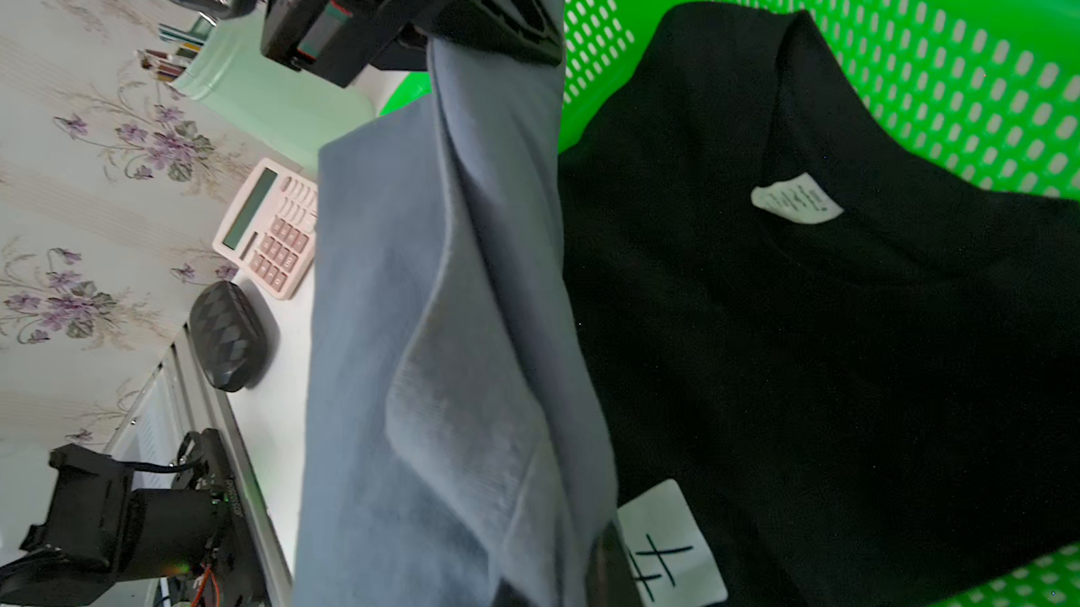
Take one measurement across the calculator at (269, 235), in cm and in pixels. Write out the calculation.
Physical size: about 11.2 cm
Opposite edges: (249, 270), (302, 178)
Size in the image = sqrt((302 - 249)^2 + (270 - 178)^2) = 106 px
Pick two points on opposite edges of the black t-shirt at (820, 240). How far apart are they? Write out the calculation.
Physical size: about 27.3 cm
Opposite edges: (711, 3), (979, 582)
Size in the image = sqrt((979 - 711)^2 + (582 - 3)^2) = 638 px
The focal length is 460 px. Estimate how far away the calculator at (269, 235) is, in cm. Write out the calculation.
Distance from the camera = focal length * physical size / size in the image = 460 * 11.2 / 106 = 48.6 cm
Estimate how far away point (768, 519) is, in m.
0.184
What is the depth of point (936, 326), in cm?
17.0
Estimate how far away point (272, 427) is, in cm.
42.2
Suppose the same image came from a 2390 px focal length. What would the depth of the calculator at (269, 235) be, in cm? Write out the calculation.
Distance from the camera = focal length * physical size / size in the image = 2390 * 11.2 / 106 = 252.5 cm
